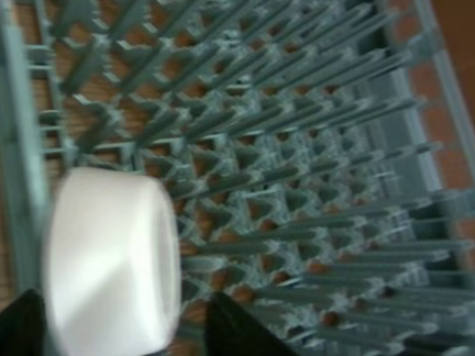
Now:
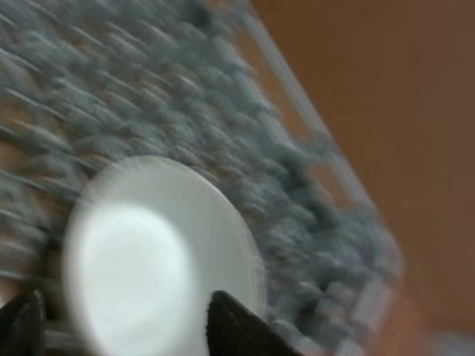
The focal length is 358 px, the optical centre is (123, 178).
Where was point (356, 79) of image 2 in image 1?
out of view
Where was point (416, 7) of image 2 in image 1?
out of view
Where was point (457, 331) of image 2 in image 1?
out of view
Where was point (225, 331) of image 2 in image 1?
on the gripper
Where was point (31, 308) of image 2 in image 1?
on the gripper
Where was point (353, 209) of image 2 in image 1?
out of view
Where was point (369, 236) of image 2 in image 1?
out of view
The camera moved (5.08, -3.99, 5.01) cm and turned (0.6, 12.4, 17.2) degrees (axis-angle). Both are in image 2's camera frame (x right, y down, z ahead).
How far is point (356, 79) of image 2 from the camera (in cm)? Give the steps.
In image 1: out of view, so can't triangulate
Depth ≈ 55.1 cm
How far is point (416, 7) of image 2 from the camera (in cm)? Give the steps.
In image 1: out of view, so can't triangulate
Depth ≈ 47.5 cm
